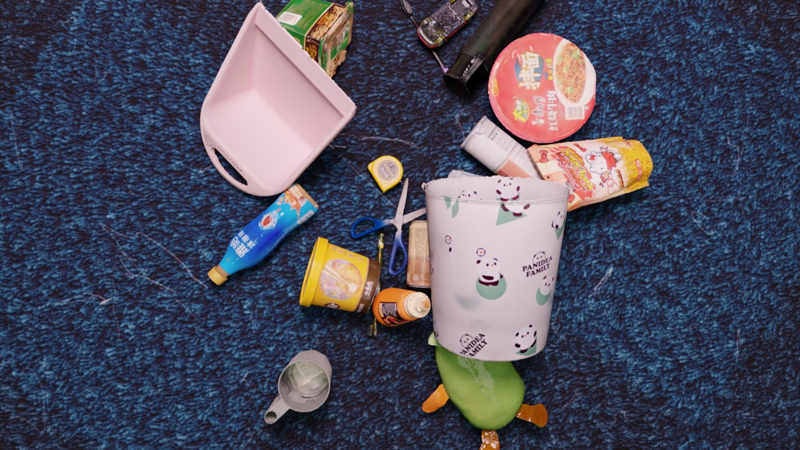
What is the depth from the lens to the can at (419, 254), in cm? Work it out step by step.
Opposite edges: (418, 220), (418, 287)
Real size across the view ≈ 11.9 cm
Size in the image = 287 - 220 = 67 px
Focal length ≈ 570 px
Depth = focal length × real size / size in the image = 570 × 11.9 / 67 = 101.2 cm
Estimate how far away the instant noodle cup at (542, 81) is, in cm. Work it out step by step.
Opposite edges: (542, 33), (542, 143)
Real size across the view ≈ 19.8 cm
Size in the image = 143 - 33 = 110 px
Depth = focal length × real size / size in the image = 570 × 19.8 / 110 = 102.6 cm
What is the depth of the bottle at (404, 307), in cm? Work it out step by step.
Opposite edges: (372, 307), (430, 307)
Real size across the view ≈ 9.8 cm
Size in the image = 430 - 372 = 58 px
Depth = focal length × real size / size in the image = 570 × 9.8 / 58 = 96.3 cm
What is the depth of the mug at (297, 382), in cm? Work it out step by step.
Opposite edges: (301, 351), (274, 422)
Real size across the view ≈ 12.9 cm
Size in the image = √((301 - 274)² + (422 - 351)²) = 76 px
Depth = focal length × real size / size in the image = 570 × 12.9 / 76 = 96.8 cm
